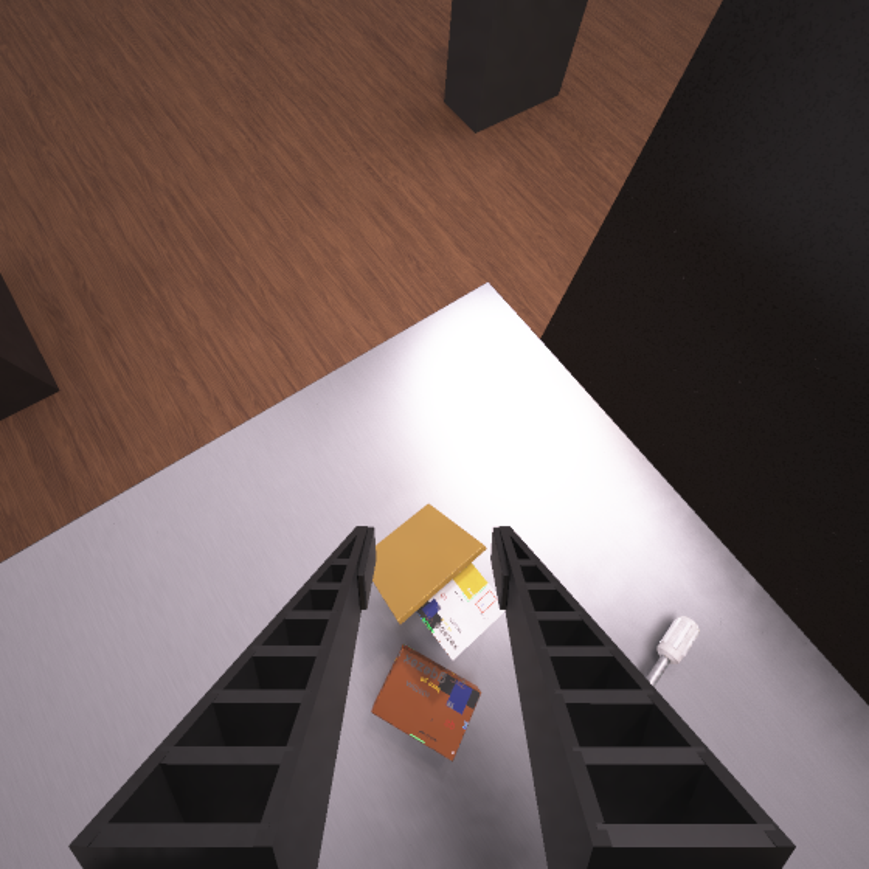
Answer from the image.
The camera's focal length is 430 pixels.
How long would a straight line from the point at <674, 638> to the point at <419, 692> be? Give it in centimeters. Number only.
23.9

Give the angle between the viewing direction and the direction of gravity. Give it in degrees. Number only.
20

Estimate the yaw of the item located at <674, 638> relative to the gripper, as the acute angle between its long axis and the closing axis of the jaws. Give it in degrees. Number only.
47

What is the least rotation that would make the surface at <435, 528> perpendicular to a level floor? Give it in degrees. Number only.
37

